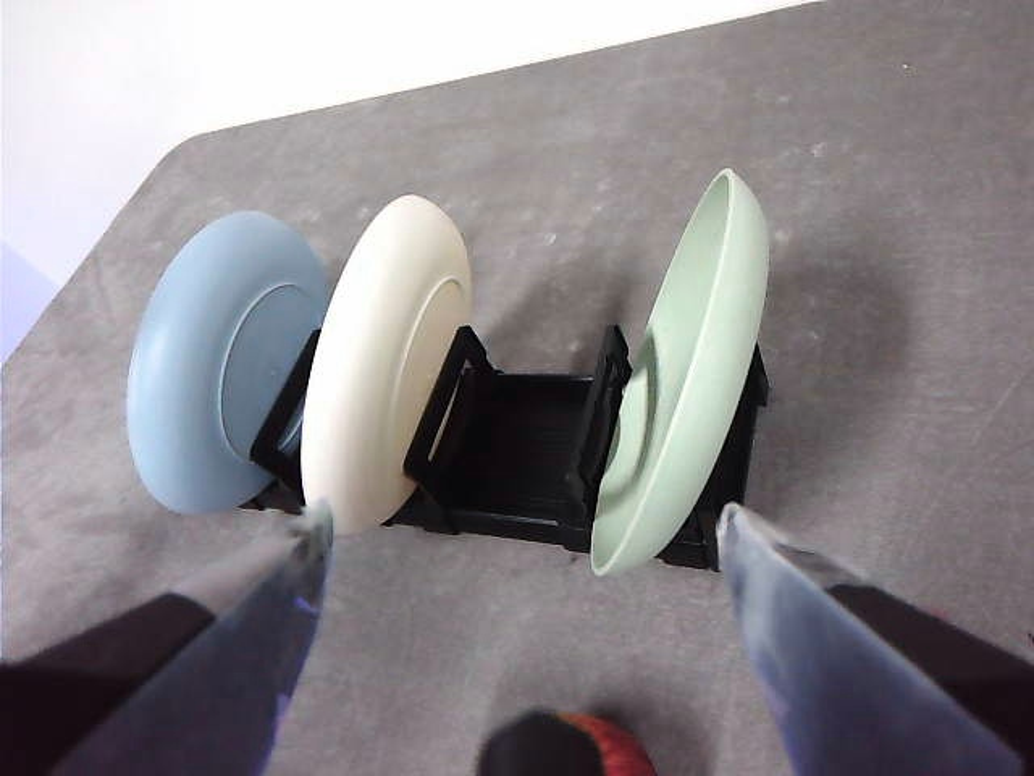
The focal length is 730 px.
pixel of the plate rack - (533,451)
